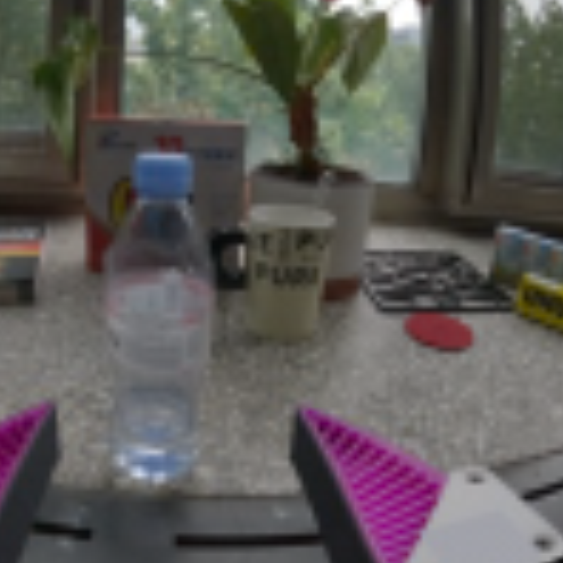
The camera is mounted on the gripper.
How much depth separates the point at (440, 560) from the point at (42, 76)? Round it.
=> 42 cm.
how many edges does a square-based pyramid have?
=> eight
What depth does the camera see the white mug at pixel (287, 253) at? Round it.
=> 49 cm.
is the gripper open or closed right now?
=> it's open
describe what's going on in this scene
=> a gripper with magenta ribbed fingers is facing a speckled stone surface by a window. a clear plastic bottle with a blue cap stands in front, with a mug with dark lettering, a potted plant and a box behind it. there's also a black patterned mat and a flat red disc off to the right, and green trees outside.
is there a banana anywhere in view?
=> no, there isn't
